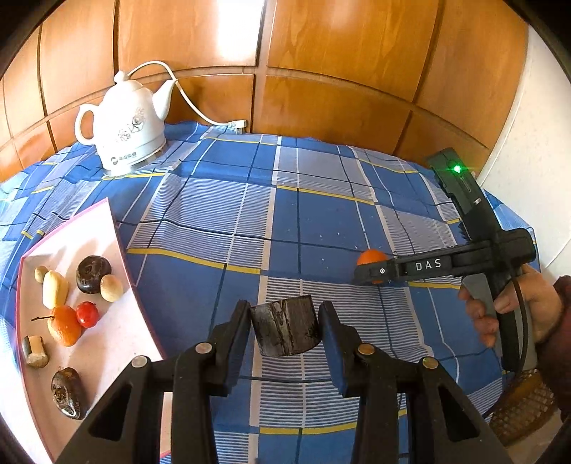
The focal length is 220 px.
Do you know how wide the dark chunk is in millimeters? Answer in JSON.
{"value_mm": 32}
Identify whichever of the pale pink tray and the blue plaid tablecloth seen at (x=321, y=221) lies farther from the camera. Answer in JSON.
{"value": "blue plaid tablecloth"}
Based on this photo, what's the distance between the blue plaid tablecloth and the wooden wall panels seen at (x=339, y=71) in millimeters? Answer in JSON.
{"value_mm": 367}
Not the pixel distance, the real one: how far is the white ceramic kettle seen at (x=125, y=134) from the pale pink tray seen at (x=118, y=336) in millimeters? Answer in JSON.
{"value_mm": 321}
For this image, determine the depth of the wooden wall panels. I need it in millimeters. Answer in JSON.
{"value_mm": 356}
